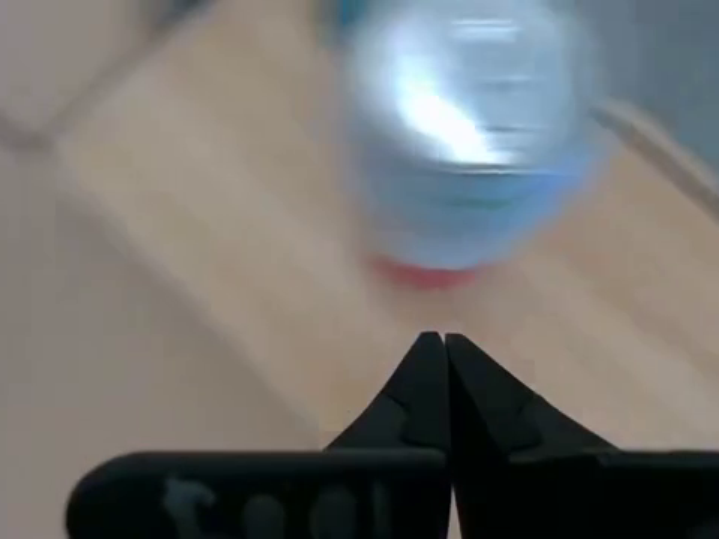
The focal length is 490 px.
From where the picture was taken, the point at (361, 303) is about 8.5 inches away.
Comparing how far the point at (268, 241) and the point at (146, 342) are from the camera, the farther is the point at (146, 342).
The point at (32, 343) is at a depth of 10.8 inches.
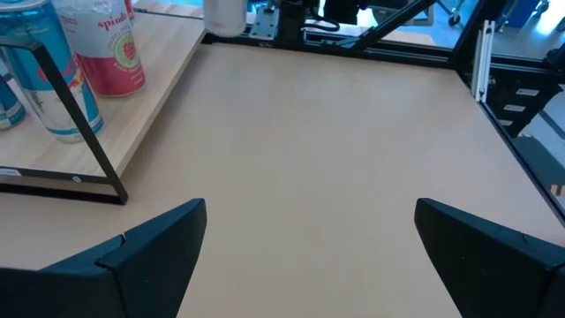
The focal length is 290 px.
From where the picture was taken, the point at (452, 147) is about 17.1 inches away.
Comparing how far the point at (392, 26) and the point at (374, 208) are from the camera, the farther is the point at (392, 26).
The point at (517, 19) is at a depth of 118.7 inches.
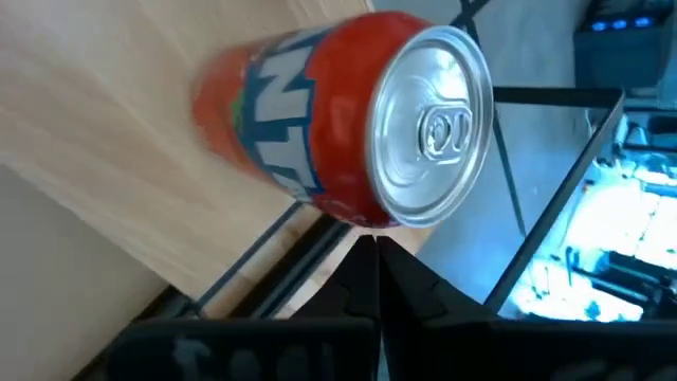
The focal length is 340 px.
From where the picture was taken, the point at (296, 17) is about 7.5 inches away.
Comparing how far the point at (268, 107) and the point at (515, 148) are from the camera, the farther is the point at (515, 148).
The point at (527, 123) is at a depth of 90.2 inches.
